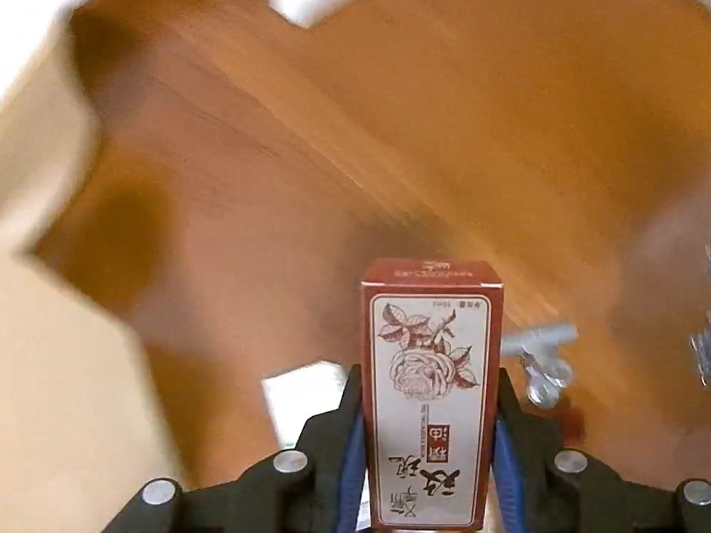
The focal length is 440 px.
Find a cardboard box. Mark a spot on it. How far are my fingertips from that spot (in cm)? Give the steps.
Where the fingertips would meet: pixel (415, 376), depth ≈ 13.1 cm
Cardboard box: pixel (431, 319), depth ≈ 10.0 cm
Ahead = object depth - fingertip depth = 10.0 - 13.1 = -3.1 cm
Right of the fingertips ≈ 0.4 cm
Down from the fingertips ≈ -2.2 cm
Distance = √(ahead² + right² + down²) = √((-3.1)² + 0.4² + (-2.2)²) = 3.8 cm
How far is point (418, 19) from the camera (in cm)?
53.7
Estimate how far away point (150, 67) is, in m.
0.471
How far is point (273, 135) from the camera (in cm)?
43.6
